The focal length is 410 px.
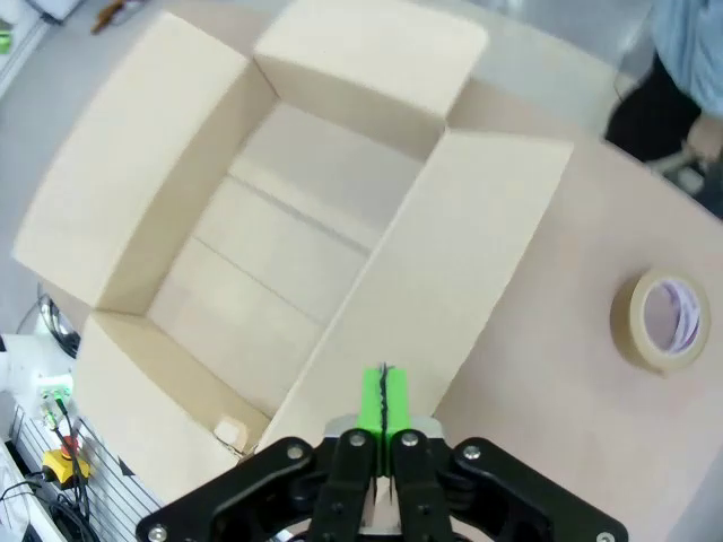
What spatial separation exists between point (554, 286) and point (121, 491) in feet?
2.671

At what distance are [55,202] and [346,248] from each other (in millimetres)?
340

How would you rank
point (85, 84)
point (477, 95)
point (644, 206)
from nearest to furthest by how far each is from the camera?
point (644, 206) → point (477, 95) → point (85, 84)

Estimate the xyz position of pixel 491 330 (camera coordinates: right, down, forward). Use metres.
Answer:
(0.134, 0.051, 0.403)

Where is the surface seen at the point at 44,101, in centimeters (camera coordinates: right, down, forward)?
(-226.7, -128.1, 201.3)

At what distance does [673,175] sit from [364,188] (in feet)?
4.512

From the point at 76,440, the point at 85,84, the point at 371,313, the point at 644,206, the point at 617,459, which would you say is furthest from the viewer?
the point at 85,84

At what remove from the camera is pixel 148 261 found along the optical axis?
44.2cm

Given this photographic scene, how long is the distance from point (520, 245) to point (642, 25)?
205.8 cm

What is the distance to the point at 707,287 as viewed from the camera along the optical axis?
356 millimetres

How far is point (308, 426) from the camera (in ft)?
1.047

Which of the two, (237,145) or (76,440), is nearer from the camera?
(237,145)

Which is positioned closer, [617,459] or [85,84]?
[617,459]

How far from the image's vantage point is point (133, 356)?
1.211 feet

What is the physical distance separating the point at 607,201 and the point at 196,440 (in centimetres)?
50.3

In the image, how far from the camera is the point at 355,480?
85 mm

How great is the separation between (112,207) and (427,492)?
0.440 meters

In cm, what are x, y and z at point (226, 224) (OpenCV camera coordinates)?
(-17.1, -7.1, 48.3)

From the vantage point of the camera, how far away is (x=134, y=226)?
0.397 metres

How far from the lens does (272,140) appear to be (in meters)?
0.493

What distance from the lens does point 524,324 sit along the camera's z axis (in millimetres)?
397

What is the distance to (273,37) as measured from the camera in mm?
397
